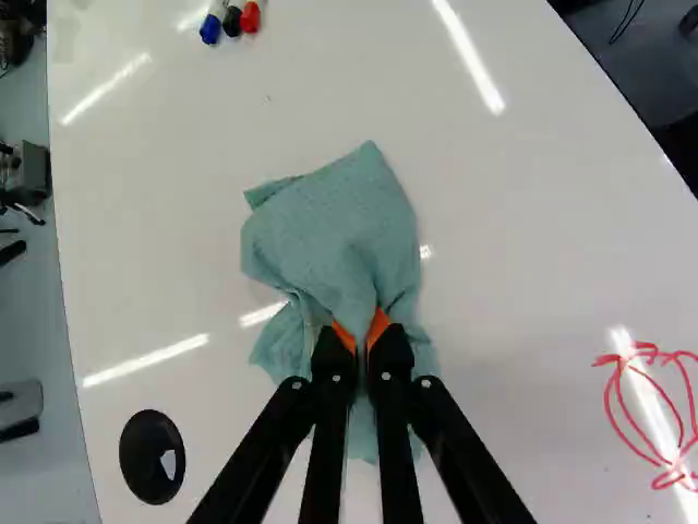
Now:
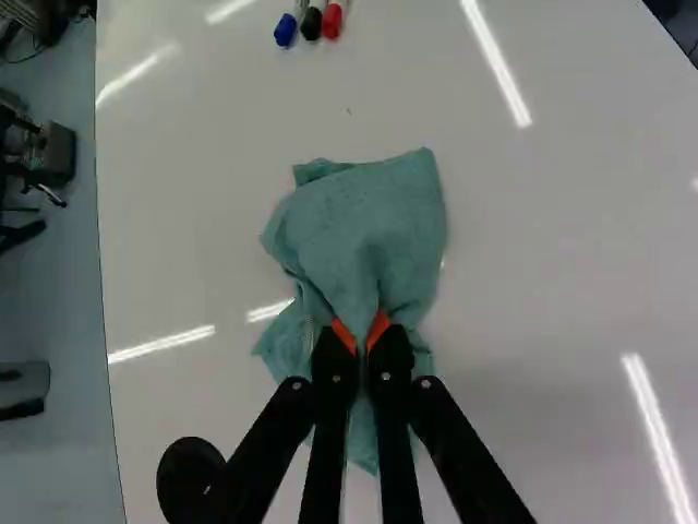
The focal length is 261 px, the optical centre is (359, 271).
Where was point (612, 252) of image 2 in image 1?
[494, 203]
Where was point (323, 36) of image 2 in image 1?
[244, 32]
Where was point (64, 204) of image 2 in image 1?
[43, 222]
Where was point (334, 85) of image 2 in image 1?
[257, 77]
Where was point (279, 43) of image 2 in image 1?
[206, 41]
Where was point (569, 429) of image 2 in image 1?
[465, 361]
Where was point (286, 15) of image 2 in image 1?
[210, 16]
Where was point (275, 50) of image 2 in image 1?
[204, 49]
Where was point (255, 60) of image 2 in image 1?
[188, 60]
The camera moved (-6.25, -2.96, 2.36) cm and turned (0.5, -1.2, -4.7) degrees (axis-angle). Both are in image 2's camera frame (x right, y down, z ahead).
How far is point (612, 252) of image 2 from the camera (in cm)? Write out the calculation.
Same point in image 1: (494, 203)
Lens distortion: small
Corrected for the turn = (494, 203) rotated by (-0.5, 1.2, 4.7) degrees = (506, 216)
Parallax in x = 506 - 612 = -106 px
Pixels from centre = 506 - 359 = 147 px
Depth = (focal length · move right - pixels from centre · move ahead) / parallax = (261 · (-6.25) - 147 · 2.36) / (-106) = (-1631.25 - 346.92) / (-106) = -1978.17 / (-106) = 18.7 cm
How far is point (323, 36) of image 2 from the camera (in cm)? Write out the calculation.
Same point in image 1: (244, 32)
Lens distortion: small
Corrected for the turn = (244, 32) rotated by (-0.5, 1.2, 4.7) degrees = (271, 30)
Parallax in x = 271 - 323 = -52 px
Pixels from centre = 271 - 359 = -88 px
Depth = (focal length · move right - pixels from centre · move ahead) / parallax = (261 · (-6.25) - (-88) · 2.36) / (-52) = (-1631.25 - (-207.68)) / (-52) = -1423.57 / (-52) = 27.4 cm
